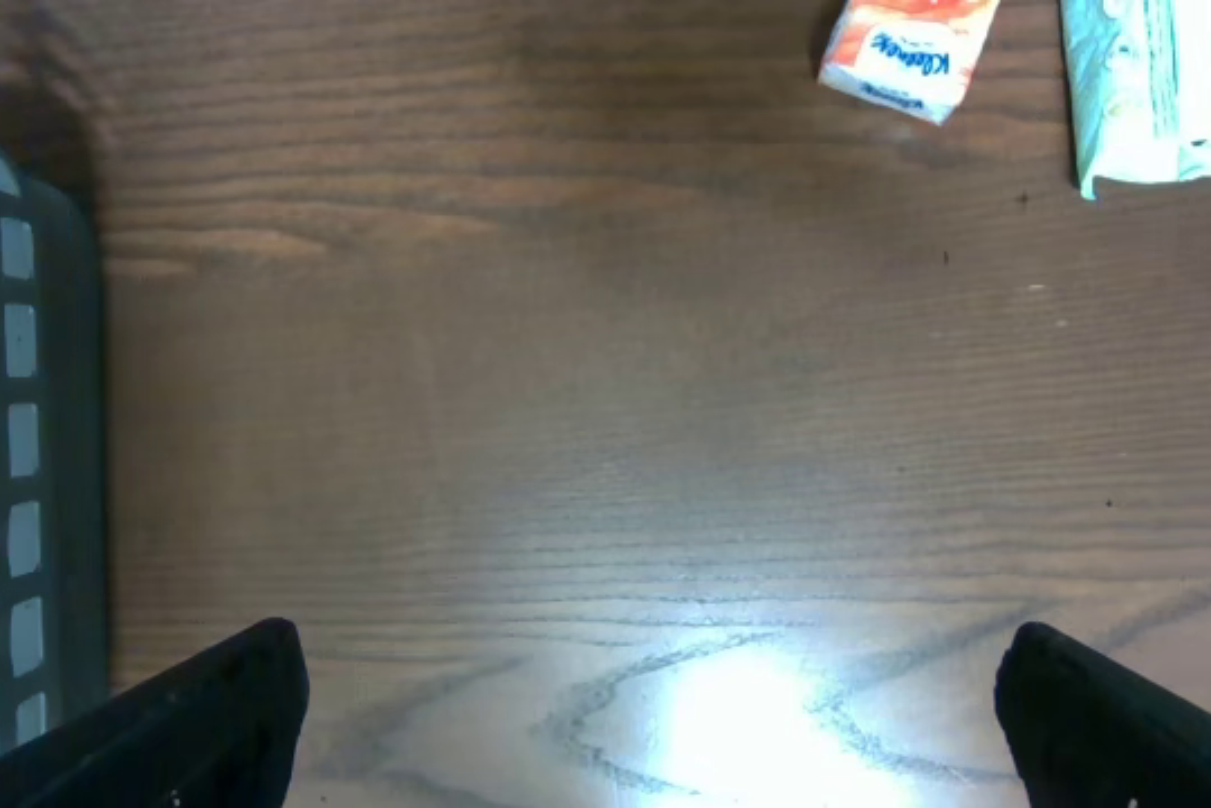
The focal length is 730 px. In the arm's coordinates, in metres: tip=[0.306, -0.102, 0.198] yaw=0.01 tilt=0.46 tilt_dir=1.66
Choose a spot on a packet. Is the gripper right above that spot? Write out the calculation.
Packet: at (1176, 113)
Spot straight below the gripper: (663, 487)
Gap right in the picture ≈ 0.190 m
Gap up in the picture ≈ 0.147 m
Picture right, in the arm's axes = (cos(yaw), sin(yaw)) = (cos(0.01), sin(0.01)) = (1.000, 0.010)
Picture up, in the arm's axes = (-sin(yaw), cos(yaw)) = (-0.010, 1.000)
Move = gap right · picture right + gap up · picture up = 0.190 · (1.000, 0.010) + 0.147 · (-0.010, 1.000) = (0.189, 0.149) m
Target = tip + move = (0.306, -0.102) + (0.189, 0.149) = (0.495, 0.047) m
Length of the move = √(0.189² + 0.149²) = 0.241 m
Lined up (within 0.02 m)? 0.241 ≥ 0.02, so no
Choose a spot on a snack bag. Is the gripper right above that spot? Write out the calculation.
Snack bag: at (902, 52)
Spot straight below the gripper: (663, 487)
Gap right in the picture ≈ 0.087 m
Gap up in the picture ≈ 0.166 m
Picture right, in the arm's axes = (cos(yaw), sin(yaw)) = (cos(0.01), sin(0.01)) = (1.000, 0.010)
Picture up, in the arm's axes = (-sin(yaw), cos(yaw)) = (-0.010, 1.000)
Move = gap right · picture right + gap up · picture up = 0.087 · (1.000, 0.010) + 0.166 · (-0.010, 1.000) = (0.085, 0.167) m
Target = tip + move = (0.306, -0.102) + (0.085, 0.167) = (0.391, 0.065) m
Length of the move = √(0.085² + 0.167²) = 0.187 m
Lined up (within 0.02 m)? 0.187 ≥ 0.02, so no
